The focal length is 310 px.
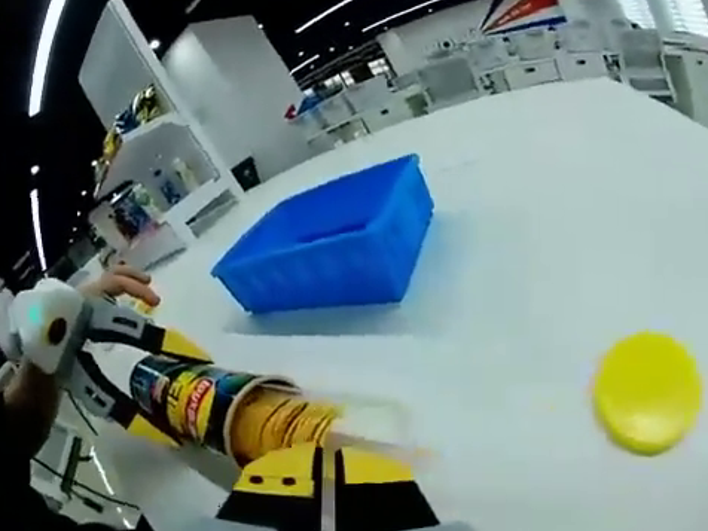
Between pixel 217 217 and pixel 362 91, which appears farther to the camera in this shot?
pixel 362 91

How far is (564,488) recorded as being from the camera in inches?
3.64

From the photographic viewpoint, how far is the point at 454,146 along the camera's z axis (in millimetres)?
554

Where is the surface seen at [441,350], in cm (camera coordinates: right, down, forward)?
(6.0, 5.7, 20.4)

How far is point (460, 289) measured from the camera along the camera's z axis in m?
0.244

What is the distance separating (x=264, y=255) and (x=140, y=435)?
20.4cm

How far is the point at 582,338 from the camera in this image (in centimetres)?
15.2

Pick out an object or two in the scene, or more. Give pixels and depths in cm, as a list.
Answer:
- can (211,402): 15.9 cm

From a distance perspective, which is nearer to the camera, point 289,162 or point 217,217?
point 217,217

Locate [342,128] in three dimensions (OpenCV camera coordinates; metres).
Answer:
(-0.083, -1.230, 2.625)

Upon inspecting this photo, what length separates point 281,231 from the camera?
0.447m

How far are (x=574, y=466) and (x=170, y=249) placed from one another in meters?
1.391

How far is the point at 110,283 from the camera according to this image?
0.250 m

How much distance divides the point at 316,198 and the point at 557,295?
32.4 centimetres

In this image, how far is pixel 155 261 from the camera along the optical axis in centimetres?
133.1

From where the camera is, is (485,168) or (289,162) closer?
(485,168)

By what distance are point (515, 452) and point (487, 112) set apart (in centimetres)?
79.6

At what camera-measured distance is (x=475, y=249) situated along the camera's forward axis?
0.277m
